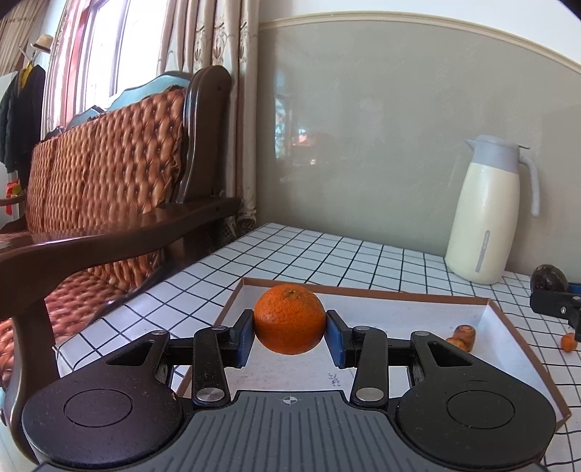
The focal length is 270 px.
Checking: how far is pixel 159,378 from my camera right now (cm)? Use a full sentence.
The distance between the lens and pixel 159,378 is 6.9 cm.
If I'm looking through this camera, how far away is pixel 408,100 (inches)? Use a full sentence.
Relative to the camera, pixel 408,100 sits at a depth of 19.7 in.
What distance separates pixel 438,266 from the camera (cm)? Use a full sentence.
The camera is separated from pixel 438,266 by 49.5 cm.
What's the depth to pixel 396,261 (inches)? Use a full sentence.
From where the picture was taken, pixel 396,261 is about 20.0 in away.
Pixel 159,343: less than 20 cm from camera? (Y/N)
Y
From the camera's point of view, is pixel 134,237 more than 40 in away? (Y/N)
N
